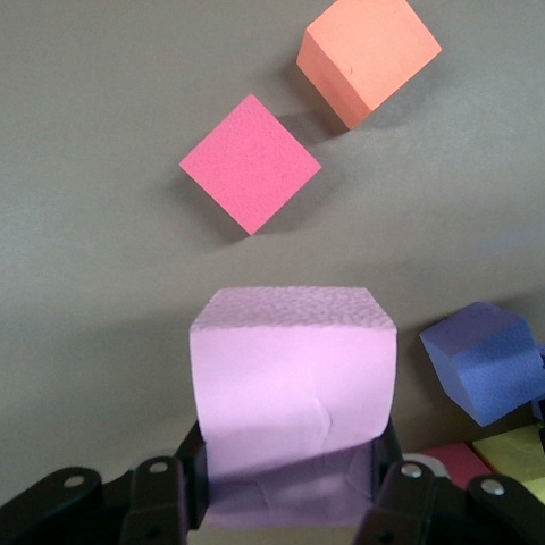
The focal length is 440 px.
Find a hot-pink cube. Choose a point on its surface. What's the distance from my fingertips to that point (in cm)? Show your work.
Where the fingertips would meet: pixel (296, 443), depth: about 16.4 cm
Hot-pink cube: pixel (250, 164), depth: about 26.1 cm
Ahead = object depth - fingertip depth = 26.1 - 16.4 = 9.7 cm
Right of the fingertips: about -3.3 cm
Down from the fingertips: about -12.9 cm
Distance = sqrt(ahead^2 + right^2 + down^2) = sqrt(9.7^2 + (-3.3)^2 + (-12.9)^2) = 16.5 cm
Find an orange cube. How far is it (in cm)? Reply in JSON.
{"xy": [368, 56], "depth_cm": 26.3}
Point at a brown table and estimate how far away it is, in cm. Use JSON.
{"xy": [70, 226], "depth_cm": 30.5}
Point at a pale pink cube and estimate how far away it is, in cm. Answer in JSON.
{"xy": [293, 387], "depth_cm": 12.8}
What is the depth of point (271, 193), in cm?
26.4
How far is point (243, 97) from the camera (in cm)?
31.2
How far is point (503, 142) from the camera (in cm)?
34.5
